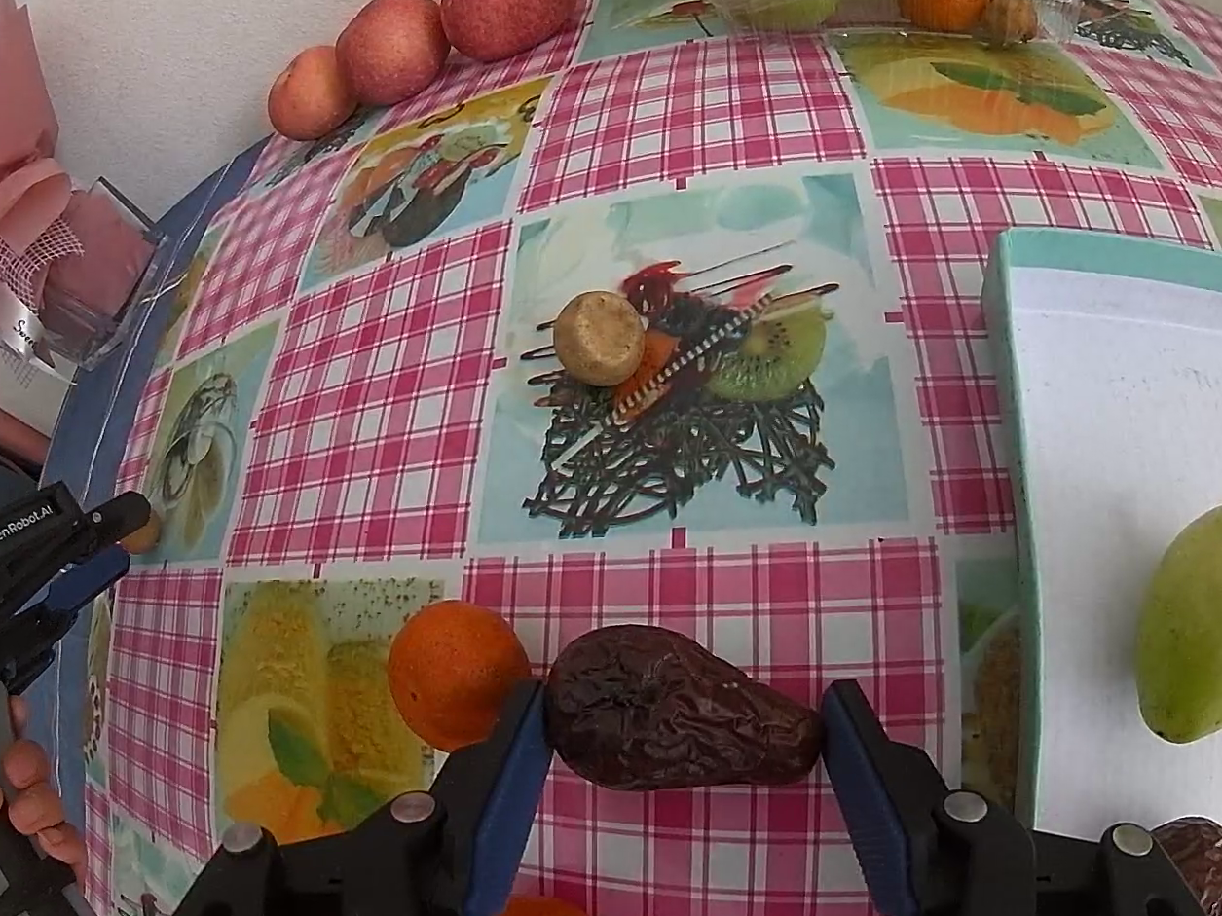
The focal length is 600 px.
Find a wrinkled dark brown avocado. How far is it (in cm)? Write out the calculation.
Location: (644, 707)
Opposite edges: (684, 636), (684, 787)
Size in the image = 787 - 636 = 151 px
Real size ~ 2.9 cm
Distance = focal length * real size / size in the image = 600 * 2.9 / 151 = 11.5 cm
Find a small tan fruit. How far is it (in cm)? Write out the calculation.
Location: (600, 329)
Opposite edges: (553, 334), (643, 342)
Size in the image = sqrt((643 - 553)**2 + (342 - 334)**2) = 90 px
Real size ~ 2.3 cm
Distance = focal length * real size / size in the image = 600 * 2.3 / 90 = 15.3 cm
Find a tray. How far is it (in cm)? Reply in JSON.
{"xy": [1147, 364], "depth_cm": 12.2}
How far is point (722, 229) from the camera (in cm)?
16.5
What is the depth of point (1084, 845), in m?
0.07
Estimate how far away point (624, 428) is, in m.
0.16
